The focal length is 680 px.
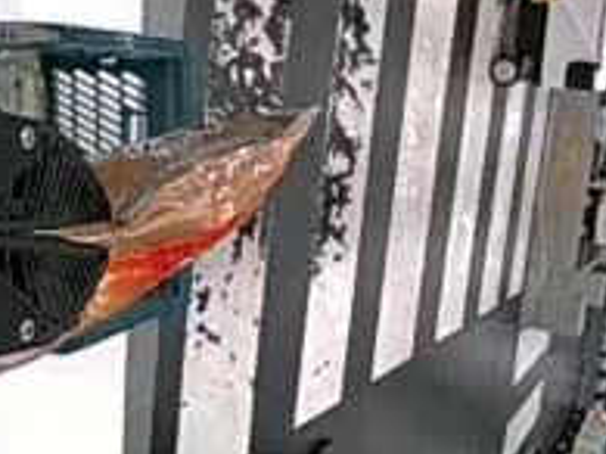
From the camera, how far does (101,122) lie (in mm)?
538

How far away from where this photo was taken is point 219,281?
6.909 ft

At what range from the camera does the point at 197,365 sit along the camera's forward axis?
6.808ft

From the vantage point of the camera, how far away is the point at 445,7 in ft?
11.278

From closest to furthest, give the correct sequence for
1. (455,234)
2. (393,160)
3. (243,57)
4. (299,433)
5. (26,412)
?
(26,412)
(243,57)
(299,433)
(393,160)
(455,234)

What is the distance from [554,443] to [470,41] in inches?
321.24

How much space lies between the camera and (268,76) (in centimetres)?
217.2

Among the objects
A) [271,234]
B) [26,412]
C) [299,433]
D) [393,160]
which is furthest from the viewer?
[393,160]

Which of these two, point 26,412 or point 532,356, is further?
point 532,356

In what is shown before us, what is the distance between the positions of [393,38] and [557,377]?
7834 mm

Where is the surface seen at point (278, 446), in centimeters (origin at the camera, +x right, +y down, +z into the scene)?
(-9.5, 84.9, 260.5)

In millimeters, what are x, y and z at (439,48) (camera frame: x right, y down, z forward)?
(701, -916, 3438)

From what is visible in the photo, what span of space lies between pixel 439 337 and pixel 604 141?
536.5cm

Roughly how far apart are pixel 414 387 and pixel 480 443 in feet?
7.176

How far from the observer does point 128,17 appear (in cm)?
64.5

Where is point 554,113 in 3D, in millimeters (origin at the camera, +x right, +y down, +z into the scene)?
(2330, -1052, 6175)

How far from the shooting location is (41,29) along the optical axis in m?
0.383

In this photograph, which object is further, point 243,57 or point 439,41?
point 439,41

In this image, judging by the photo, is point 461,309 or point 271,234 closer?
point 271,234

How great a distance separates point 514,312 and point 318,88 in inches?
166.47

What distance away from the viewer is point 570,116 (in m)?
6.530

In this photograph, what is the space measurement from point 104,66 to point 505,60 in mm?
4097

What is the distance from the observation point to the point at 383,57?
9.439 feet
